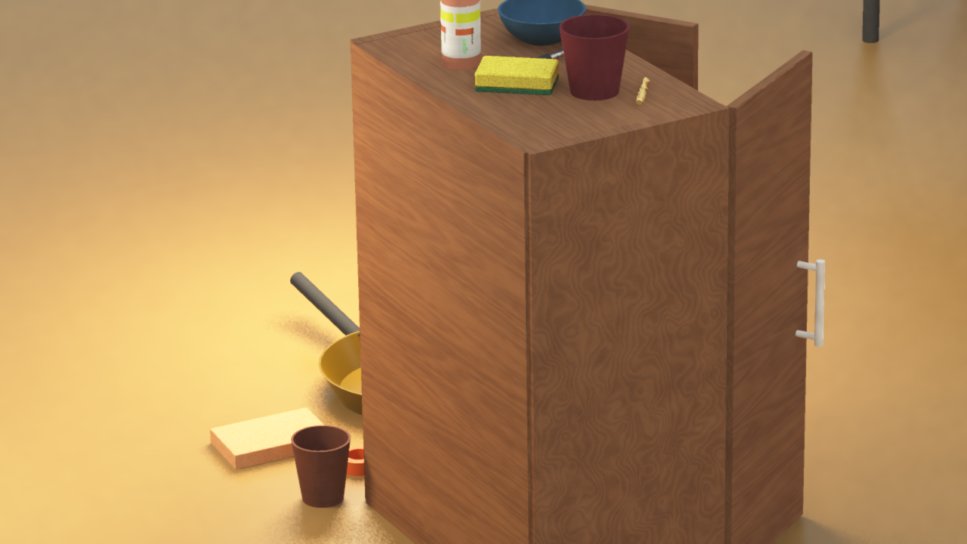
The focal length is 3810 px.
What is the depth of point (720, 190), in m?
4.499
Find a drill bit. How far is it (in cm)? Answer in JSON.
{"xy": [642, 92], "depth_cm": 449.0}
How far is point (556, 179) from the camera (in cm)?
437.3
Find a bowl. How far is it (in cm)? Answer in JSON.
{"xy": [538, 18], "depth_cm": 471.2}
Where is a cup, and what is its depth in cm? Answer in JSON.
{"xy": [594, 54], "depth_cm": 445.9}
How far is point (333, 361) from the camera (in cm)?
526.4
